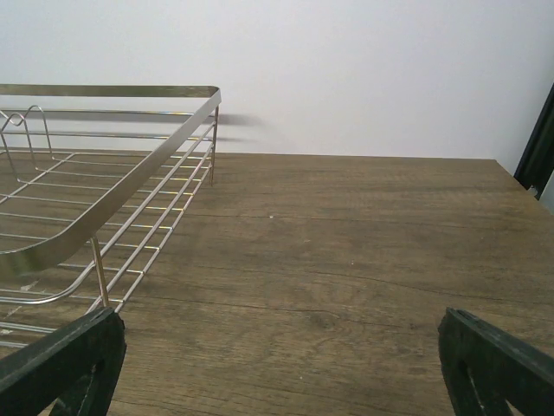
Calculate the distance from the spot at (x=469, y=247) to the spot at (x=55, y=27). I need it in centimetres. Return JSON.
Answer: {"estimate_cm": 55.8}
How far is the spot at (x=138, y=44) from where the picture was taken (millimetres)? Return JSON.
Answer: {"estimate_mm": 440}
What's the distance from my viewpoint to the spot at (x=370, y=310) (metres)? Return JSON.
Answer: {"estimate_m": 0.256}
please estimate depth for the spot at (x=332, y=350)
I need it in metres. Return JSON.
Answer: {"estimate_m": 0.228}
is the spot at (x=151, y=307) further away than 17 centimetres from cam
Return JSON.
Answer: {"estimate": true}
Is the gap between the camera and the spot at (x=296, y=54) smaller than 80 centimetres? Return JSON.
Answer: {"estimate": true}
